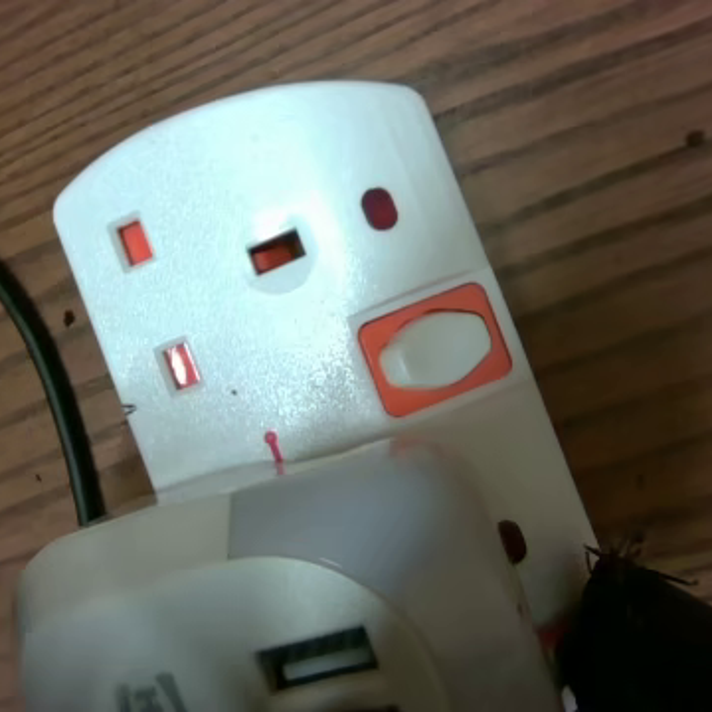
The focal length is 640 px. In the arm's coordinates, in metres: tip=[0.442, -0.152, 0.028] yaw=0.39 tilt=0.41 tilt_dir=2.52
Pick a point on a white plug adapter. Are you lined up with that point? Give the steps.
White plug adapter: pixel (299, 592)
Where the gripper would land: (271, 588)
Error right in the image ~ 0.009 m
Error up in the image ~ 0.011 m
Image right, in the arm's axes = (cos(yaw), sin(yaw)) = (cos(0.39), sin(0.39)) = (0.925, 0.380)
Image up, in the arm's axes = (-sin(yaw), cos(yaw)) = (-0.380, 0.925)
Move = error right * image right + error up * image up = 0.009 * (0.925, 0.380) + 0.011 * (-0.380, 0.925) = (0.004, 0.014) m
Goal = tip + move = (0.442, -0.152) + (0.004, 0.014) = (0.446, -0.138) m
Length of the move = sqrt(0.004**2 + 0.014**2) = 0.015 m
Lined up (within 0.02 m)? 0.015 < 0.02, so yes
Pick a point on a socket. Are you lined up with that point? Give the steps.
Socket: pixel (238, 218)
Where the gripper would land: (271, 588)
Error right in the image ~ -0.009 m
Error up in the image ~ 0.055 m
Image right, in the arm's axes = (cos(yaw), sin(yaw)) = (cos(0.39), sin(0.39)) = (0.925, 0.380)
Image up, in the arm's axes = (-sin(yaw), cos(yaw)) = (-0.380, 0.925)
Move = error right * image right + error up * image up = -0.009 * (0.925, 0.380) + 0.055 * (-0.380, 0.925) = (-0.029, 0.047) m
Goal = tip + move = (0.442, -0.152) + (-0.029, 0.047) = (0.413, -0.105) m
Length of the move = sqrt((-0.029)**2 + 0.047**2) = 0.055 m
Lined up (within 0.02 m)? 0.055 >= 0.02, so no
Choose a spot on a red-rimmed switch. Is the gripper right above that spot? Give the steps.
Red-rimmed switch: pixel (440, 355)
Where the gripper would land: (271, 588)
Error right in the image ~ 0.024 m
Error up in the image ~ 0.034 m
Image right, in the arm's axes = (cos(yaw), sin(yaw)) = (cos(0.39), sin(0.39)) = (0.925, 0.380)
Image up, in the arm's axes = (-sin(yaw), cos(yaw)) = (-0.380, 0.925)
Move = error right * image right + error up * image up = 0.024 * (0.925, 0.380) + 0.034 * (-0.380, 0.925) = (0.009, 0.041) m
Goal = tip + move = (0.442, -0.152) + (0.009, 0.041) = (0.451, -0.111) m
Length of the move = sqrt(0.009**2 + 0.041**2) = 0.042 m
Lined up (within 0.02 m)? 0.042 >= 0.02, so no
